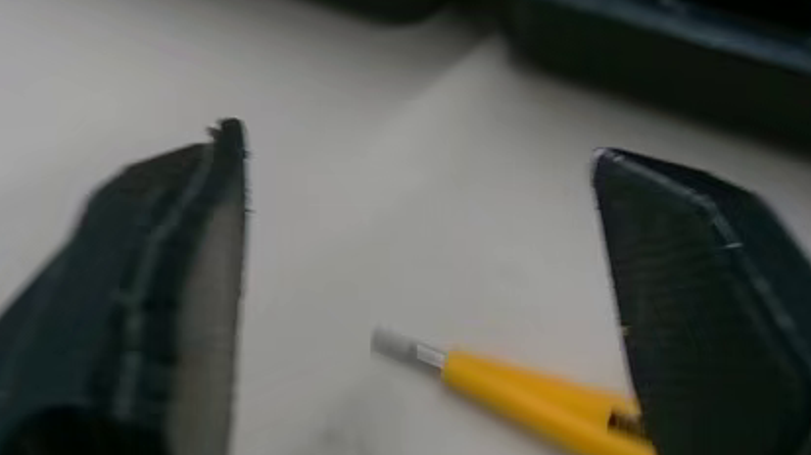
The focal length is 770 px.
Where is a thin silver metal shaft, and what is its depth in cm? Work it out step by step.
Location: (398, 346)
Edges: (373, 338), (444, 362)
Apparent span = sqrt((444 - 373)^2 + (362 - 338)^2) = 75 px
True span ≈ 1.5 cm
Depth = focal length * true span / apparent span = 770 * 1.5 / 75 = 15.4 cm
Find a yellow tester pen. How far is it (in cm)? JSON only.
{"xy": [590, 420], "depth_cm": 13.9}
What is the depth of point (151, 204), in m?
0.071
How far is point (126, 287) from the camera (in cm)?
6.1
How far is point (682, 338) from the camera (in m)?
0.075
